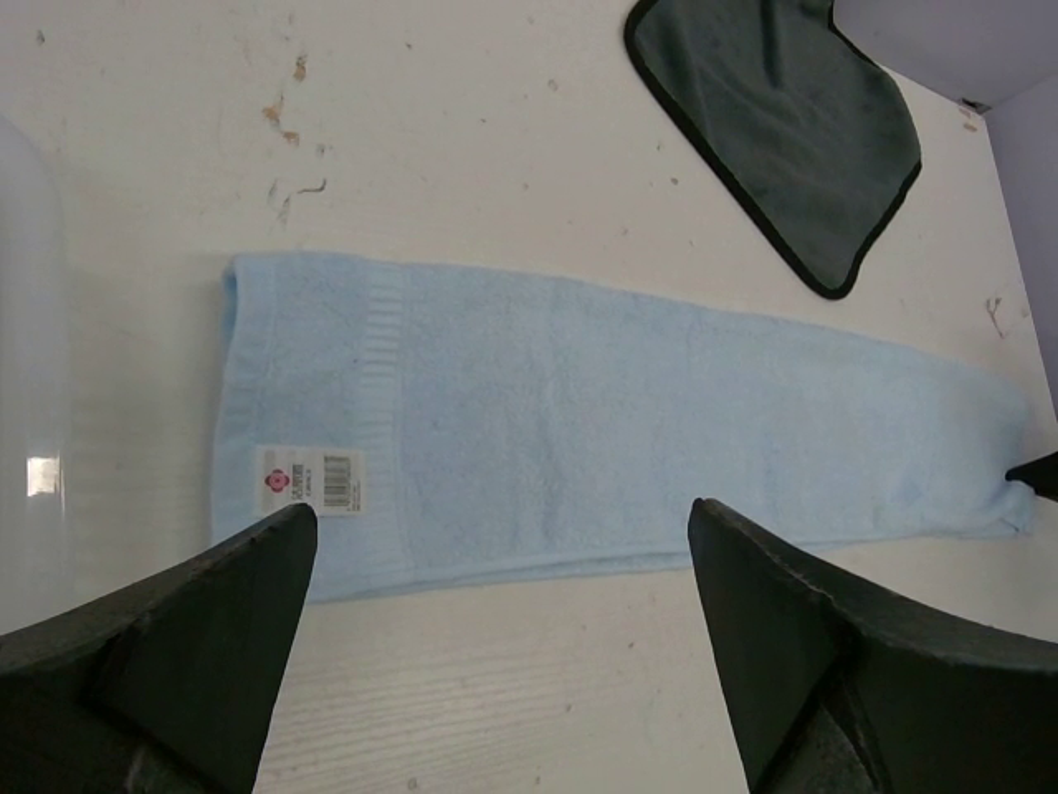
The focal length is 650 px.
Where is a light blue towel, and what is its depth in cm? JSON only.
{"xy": [538, 422], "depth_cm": 35.6}
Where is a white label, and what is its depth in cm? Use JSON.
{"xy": [321, 478], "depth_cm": 29.2}
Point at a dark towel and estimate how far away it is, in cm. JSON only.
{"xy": [791, 114], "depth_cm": 54.1}
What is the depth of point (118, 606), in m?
0.087
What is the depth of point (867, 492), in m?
0.497
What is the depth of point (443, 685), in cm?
30.1
